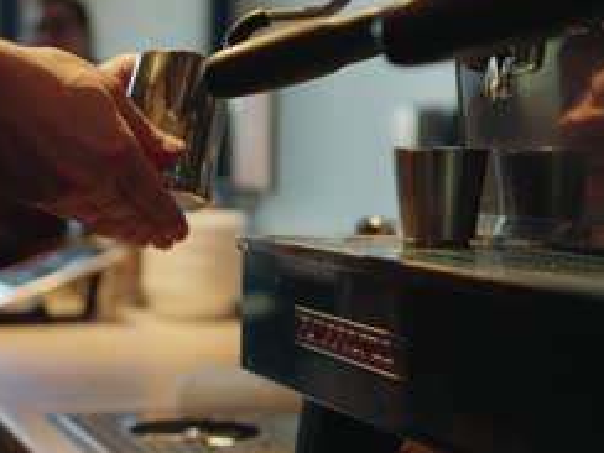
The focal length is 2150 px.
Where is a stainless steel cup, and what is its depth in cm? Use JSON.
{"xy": [181, 120], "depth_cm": 118.6}
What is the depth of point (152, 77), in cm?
118.2
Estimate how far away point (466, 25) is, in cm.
90.3
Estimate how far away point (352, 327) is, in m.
1.034
